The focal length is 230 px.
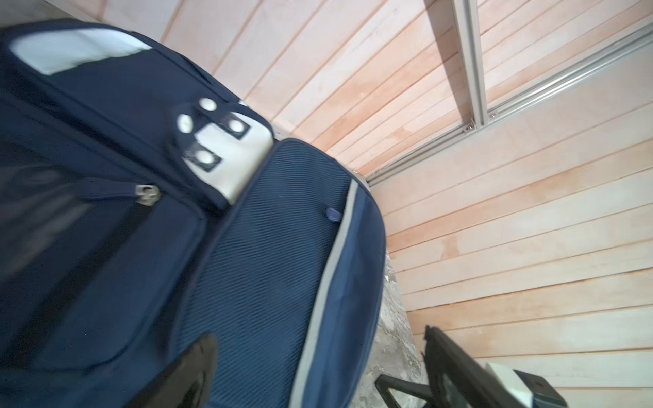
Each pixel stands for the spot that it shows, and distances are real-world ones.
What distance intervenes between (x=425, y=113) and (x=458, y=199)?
0.278 metres

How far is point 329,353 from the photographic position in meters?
0.209

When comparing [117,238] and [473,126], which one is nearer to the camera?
[117,238]

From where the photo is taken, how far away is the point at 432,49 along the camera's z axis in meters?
0.468

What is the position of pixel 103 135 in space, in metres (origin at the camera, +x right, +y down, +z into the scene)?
(-0.165, -0.053, 0.174)

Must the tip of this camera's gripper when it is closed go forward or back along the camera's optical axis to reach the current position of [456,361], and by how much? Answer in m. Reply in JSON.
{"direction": "back", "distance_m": 0.022}

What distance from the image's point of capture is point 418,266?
76.5cm

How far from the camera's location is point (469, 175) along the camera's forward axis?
711 millimetres

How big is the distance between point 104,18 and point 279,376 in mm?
453

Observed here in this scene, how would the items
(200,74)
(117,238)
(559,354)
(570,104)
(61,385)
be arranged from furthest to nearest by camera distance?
1. (570,104)
2. (559,354)
3. (200,74)
4. (117,238)
5. (61,385)

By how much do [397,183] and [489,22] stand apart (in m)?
0.479

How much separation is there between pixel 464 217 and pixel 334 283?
2.120 ft

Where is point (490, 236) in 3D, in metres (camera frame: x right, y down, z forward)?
(0.494, 0.073, 0.662)

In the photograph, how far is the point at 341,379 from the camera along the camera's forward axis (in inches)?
7.98

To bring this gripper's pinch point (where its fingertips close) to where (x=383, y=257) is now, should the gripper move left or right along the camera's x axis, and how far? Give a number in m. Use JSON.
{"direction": "right", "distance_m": 0.073}

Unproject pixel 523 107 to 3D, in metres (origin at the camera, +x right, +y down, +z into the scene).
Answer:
(0.572, -0.270, 0.642)

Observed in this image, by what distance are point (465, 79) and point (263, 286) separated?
2.151ft

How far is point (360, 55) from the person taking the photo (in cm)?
44.3

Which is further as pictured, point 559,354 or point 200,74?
point 559,354

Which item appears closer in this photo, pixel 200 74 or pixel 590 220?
pixel 200 74

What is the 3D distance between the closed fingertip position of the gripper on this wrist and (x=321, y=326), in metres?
0.121

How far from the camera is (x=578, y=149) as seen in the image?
1.895ft

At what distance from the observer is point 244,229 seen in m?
0.192

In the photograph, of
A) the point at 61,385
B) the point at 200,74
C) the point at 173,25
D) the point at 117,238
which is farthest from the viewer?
the point at 173,25

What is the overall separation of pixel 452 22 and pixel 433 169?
42.6 cm

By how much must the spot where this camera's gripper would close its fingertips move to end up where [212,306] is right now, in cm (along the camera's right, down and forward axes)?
(-7.0, 0.9, 5.7)

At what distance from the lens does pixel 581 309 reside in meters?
0.539
